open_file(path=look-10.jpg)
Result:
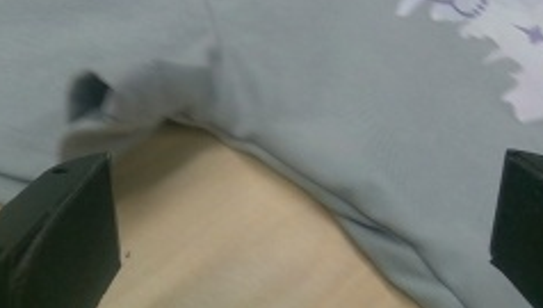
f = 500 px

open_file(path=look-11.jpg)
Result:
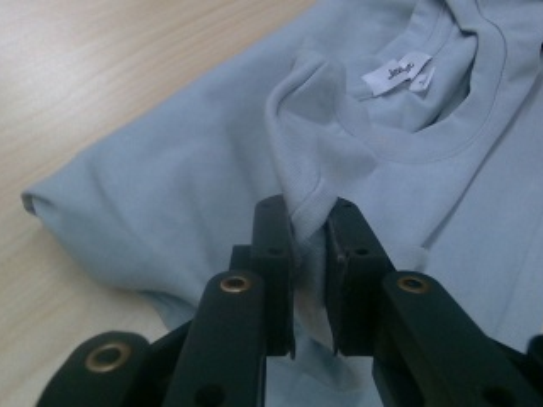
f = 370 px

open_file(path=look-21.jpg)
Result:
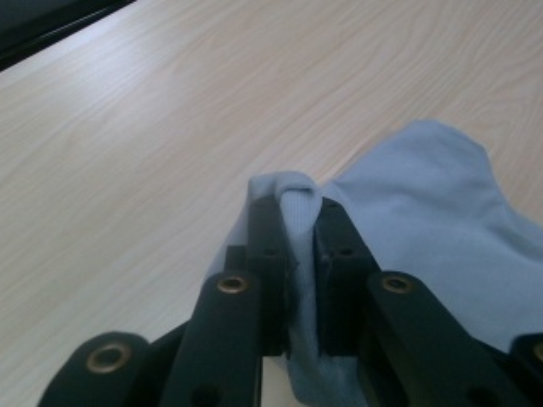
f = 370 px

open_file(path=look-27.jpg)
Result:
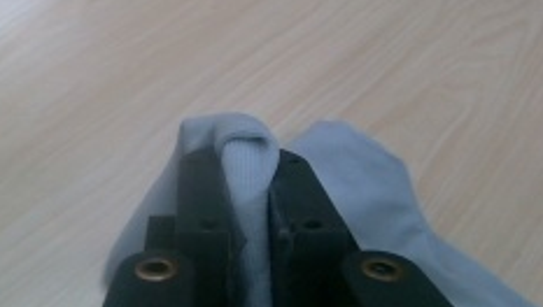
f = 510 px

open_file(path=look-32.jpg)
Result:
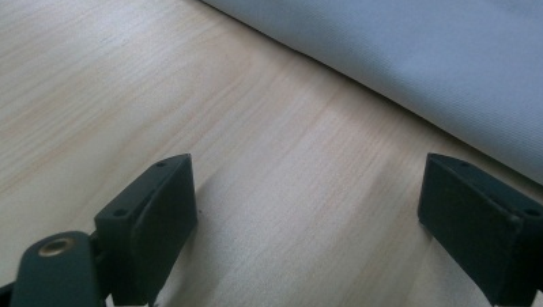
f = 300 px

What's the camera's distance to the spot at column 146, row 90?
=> Roughly 0.132 m
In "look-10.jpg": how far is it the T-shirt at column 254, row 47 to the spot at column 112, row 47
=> Roughly 0.053 m
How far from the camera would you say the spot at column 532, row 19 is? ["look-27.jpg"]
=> Roughly 0.476 m
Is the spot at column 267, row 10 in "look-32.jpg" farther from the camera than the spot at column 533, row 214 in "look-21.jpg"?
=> No
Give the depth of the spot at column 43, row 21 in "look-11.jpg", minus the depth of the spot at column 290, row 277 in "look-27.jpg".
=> 0.180 m
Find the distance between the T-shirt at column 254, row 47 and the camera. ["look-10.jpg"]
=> Roughly 0.187 m
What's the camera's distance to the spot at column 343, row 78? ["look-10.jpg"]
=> Roughly 0.180 m
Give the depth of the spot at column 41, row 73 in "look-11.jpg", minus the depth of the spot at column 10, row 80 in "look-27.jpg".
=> -0.090 m
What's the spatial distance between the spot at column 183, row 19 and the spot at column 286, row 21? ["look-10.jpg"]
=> Roughly 0.041 m
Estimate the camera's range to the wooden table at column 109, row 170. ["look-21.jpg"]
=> Roughly 0.284 m
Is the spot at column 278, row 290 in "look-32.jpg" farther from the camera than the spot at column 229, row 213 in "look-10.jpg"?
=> No
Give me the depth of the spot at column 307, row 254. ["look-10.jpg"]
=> Roughly 0.148 m
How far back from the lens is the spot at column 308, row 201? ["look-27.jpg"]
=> Roughly 0.089 m
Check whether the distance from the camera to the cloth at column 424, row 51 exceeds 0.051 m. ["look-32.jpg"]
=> Yes
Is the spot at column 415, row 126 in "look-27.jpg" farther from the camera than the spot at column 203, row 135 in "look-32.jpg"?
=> Yes
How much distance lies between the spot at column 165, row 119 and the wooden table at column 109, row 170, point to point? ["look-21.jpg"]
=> Roughly 0.065 m
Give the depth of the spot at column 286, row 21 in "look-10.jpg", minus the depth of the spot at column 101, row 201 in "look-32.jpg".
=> 0.090 m
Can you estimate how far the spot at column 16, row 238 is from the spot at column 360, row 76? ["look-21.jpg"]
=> Roughly 0.321 m
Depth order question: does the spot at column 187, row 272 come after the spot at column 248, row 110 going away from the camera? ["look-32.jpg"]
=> No
